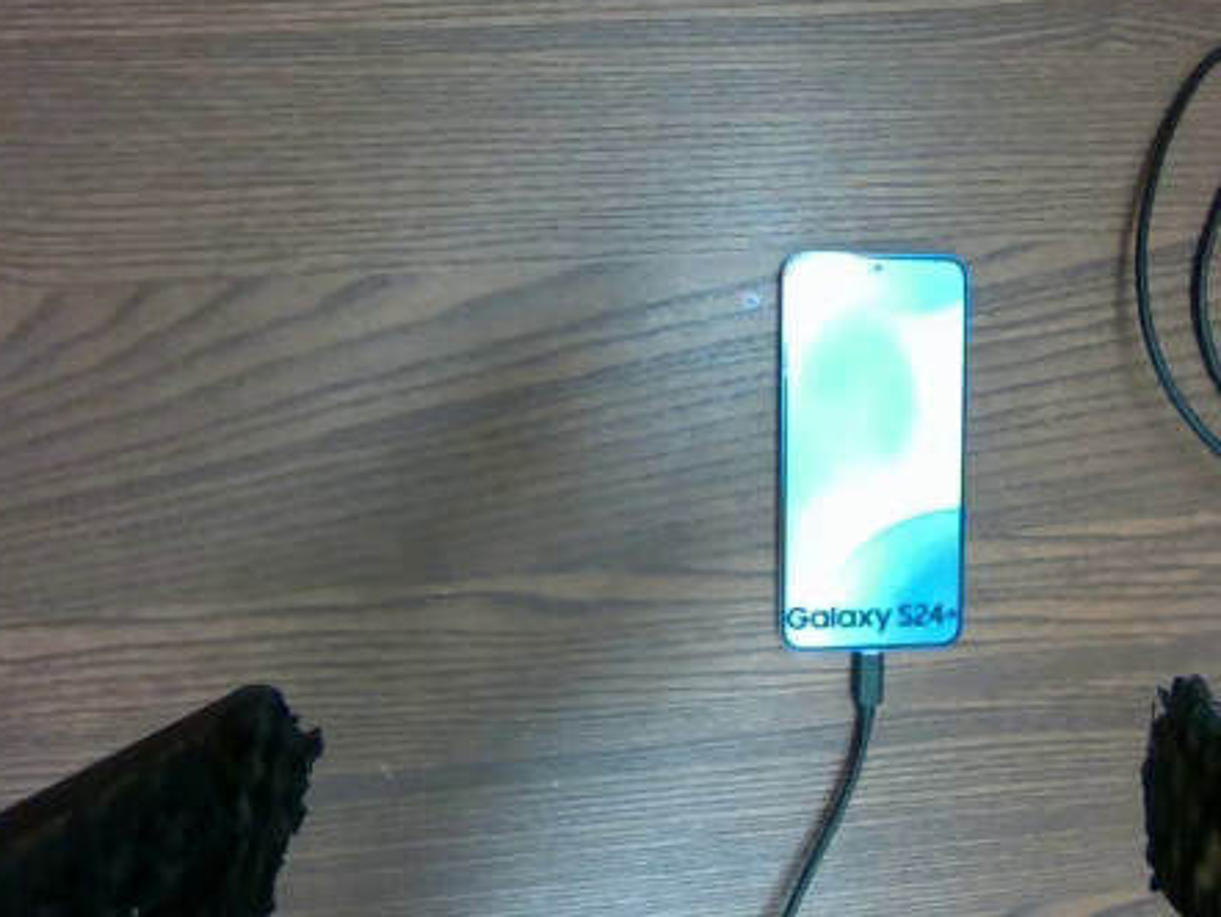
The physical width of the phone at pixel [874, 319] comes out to 7.4 cm.
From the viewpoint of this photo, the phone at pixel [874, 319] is 35.6 cm away.
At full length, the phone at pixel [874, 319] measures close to 15.7 cm.
